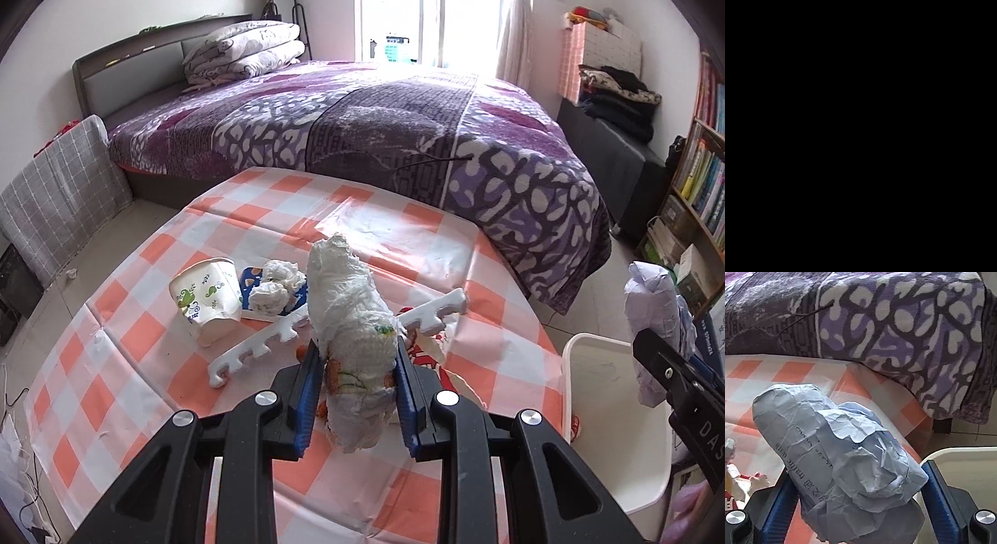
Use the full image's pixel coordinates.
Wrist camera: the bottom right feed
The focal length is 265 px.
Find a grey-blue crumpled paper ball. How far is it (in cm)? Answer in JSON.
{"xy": [837, 456], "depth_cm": 9.5}
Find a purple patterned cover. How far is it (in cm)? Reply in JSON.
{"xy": [862, 294], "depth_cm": 41.0}
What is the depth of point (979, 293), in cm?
37.3
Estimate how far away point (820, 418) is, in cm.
10.2
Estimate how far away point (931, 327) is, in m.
0.373
